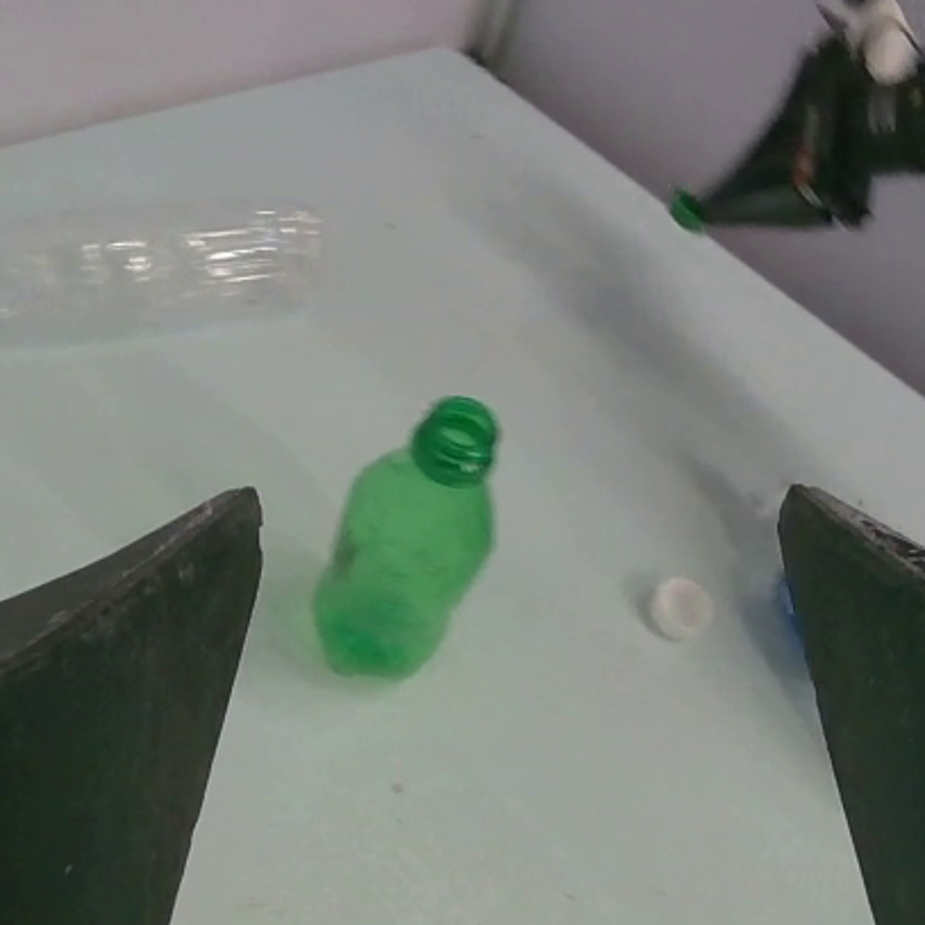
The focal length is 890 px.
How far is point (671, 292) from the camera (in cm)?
69.5
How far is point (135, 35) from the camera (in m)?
0.58
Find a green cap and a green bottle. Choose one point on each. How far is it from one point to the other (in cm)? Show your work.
Green cap: pixel (455, 442), depth ≈ 31.0 cm
Green bottle: pixel (414, 542), depth ≈ 32.7 cm
Difference in the image plane ≈ 4.1 cm
Depth difference = 32.7 - 31.0 = 1.7 cm
Total distance = sqrt(difference in the image plane^2 + depth difference^2) = sqrt(4.1^2 + 1.7^2) = 4.4 cm
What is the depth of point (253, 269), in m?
0.51
